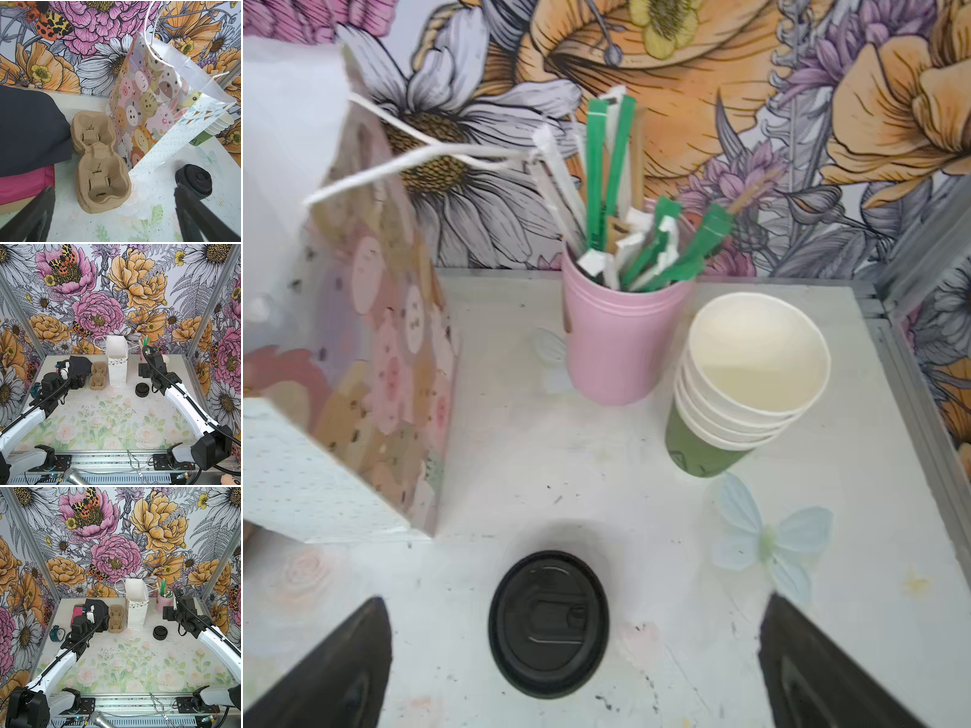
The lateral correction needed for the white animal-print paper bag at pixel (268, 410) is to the left.
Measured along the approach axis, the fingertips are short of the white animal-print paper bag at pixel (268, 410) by 7.4 cm.
